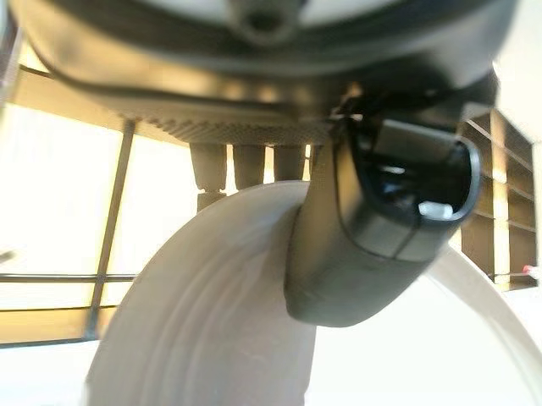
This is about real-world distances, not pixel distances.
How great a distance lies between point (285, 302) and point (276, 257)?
0.76 inches

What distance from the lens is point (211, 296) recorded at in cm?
9.3

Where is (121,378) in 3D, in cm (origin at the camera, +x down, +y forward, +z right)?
(4.7, 7.6, -4.7)

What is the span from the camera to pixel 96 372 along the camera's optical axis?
7.1 centimetres

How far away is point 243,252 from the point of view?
0.326ft

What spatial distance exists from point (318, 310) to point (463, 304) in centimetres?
10.0

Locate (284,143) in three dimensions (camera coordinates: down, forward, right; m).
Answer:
(-0.021, 0.075, 0.001)

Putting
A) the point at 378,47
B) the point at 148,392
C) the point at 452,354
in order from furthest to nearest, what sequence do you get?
the point at 452,354 > the point at 148,392 > the point at 378,47

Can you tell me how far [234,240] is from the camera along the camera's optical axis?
97 mm

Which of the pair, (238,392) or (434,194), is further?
(238,392)

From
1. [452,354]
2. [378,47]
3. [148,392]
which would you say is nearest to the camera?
[378,47]

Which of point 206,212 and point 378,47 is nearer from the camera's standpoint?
point 378,47

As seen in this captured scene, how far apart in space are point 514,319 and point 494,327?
1.1 cm

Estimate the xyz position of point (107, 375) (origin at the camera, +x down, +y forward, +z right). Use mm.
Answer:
(45, 73, -49)

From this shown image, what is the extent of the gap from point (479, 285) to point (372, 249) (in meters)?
0.129

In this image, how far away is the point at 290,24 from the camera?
36 mm

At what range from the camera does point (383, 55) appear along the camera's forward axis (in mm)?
39

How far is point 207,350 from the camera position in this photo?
0.092 meters

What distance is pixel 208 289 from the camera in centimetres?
9.2

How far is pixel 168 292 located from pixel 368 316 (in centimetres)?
6.8

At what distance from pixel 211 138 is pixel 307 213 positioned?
33mm

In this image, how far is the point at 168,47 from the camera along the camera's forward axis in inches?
1.63

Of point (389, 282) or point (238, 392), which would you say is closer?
point (389, 282)
